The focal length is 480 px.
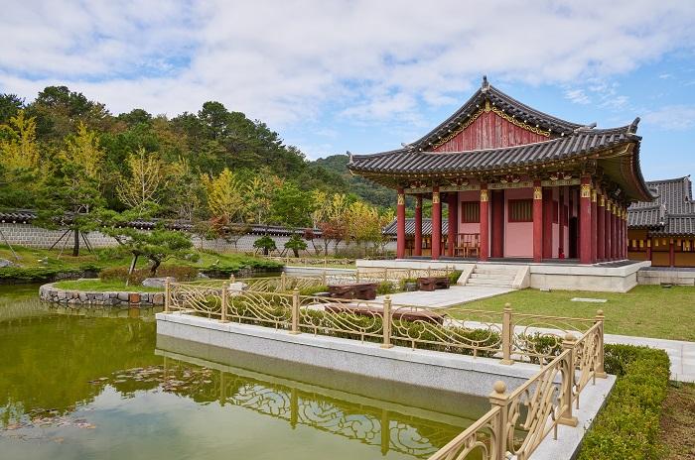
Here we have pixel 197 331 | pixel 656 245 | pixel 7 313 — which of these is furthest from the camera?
pixel 656 245

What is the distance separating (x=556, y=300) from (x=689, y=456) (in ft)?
35.6

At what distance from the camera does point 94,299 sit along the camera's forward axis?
18.9 m

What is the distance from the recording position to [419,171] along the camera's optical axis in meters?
21.3

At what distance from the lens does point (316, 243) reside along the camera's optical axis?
50.0 meters

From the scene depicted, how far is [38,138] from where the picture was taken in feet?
153

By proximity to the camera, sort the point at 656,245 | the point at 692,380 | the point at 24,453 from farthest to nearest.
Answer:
the point at 656,245 > the point at 692,380 > the point at 24,453

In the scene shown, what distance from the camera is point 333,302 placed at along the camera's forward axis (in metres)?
12.3

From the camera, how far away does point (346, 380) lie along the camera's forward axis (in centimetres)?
856

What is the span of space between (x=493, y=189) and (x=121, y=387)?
58.9ft

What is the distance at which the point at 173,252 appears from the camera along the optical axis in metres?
20.4

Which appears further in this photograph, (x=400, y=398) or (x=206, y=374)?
(x=206, y=374)

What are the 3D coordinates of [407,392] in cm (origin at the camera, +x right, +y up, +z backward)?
(98, -265, -791)

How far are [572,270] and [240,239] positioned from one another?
1263 inches

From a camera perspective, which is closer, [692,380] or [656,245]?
[692,380]

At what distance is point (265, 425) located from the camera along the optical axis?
6.62 m

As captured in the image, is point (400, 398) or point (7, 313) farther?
point (7, 313)

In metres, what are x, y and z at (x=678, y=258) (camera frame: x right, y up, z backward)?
(19.98, -1.71, -29.20)

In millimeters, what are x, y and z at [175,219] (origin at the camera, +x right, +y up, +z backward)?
(-15551, 941, -43688)

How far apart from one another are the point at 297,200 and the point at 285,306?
1413 inches

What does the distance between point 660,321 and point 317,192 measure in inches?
1903

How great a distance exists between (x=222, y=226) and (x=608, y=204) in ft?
95.8

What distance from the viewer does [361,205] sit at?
57.7 metres
